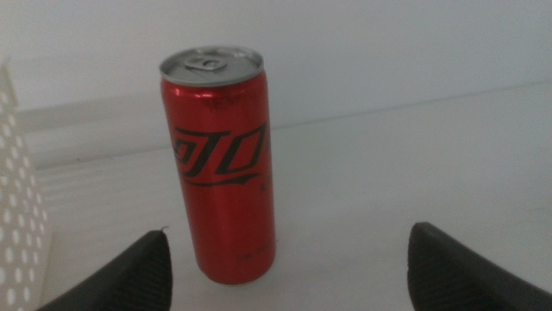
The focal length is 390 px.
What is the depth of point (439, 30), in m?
0.450
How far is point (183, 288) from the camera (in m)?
0.266
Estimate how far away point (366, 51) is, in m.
0.440
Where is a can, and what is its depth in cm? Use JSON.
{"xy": [219, 164], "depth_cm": 20.0}
